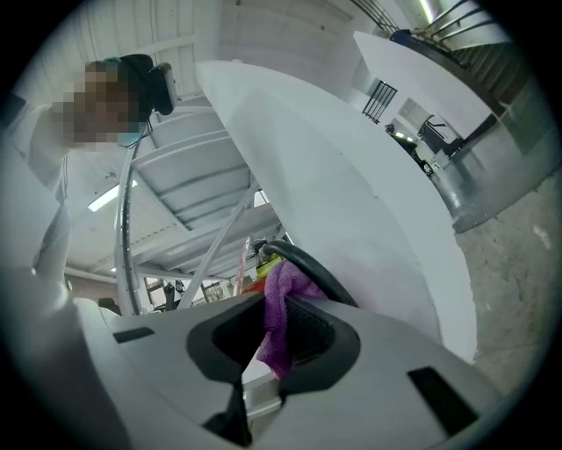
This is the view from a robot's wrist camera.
Question: Tell me the distance from the viewpoint to pixel (338,156). Give it in inches. Number only.
Answer: 4.5

Question: Please tell me the depth of pixel (299,157) as seen from the camera. Give it in inches. Number only.
Answer: 6.4

Question: Please determine how far apart pixel (269,173) and pixel (291,190) are. Give it in inches. Number only.
Answer: 3.0

Question: Estimate the camera's range to pixel (390,210). Give it in inches. Number only.
Answer: 3.5

Question: camera to pixel (303,285) distance pls
Give it in inches. Number only.
Answer: 4.1

Question: Pixel (385,245): less than 2.8 in from camera?
Answer: No

Question: How far away from the viewer does pixel (291,190) sit? Give it in inches. Number only.
Answer: 8.4

Question: How far from the camera would you say pixel (269,173) is? Give it in inches. Number only.
Answer: 10.1

